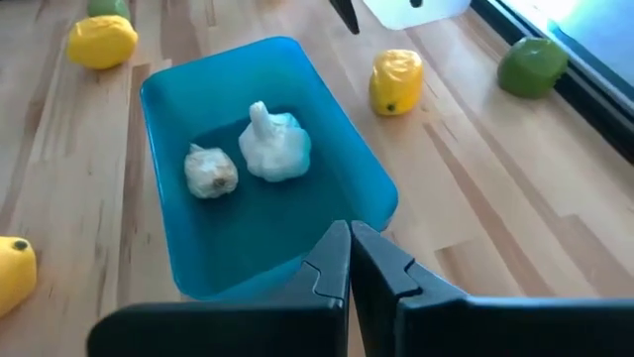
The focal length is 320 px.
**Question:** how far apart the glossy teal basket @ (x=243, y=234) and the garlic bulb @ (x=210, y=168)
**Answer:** Around 2.1 inches

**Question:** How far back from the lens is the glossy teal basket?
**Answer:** Around 9.4 inches

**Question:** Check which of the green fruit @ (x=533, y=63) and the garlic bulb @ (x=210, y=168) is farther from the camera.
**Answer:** The green fruit

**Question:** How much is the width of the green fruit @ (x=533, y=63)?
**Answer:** Around 1.9 inches

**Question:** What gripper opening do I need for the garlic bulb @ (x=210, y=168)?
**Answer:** Around 1.4 inches

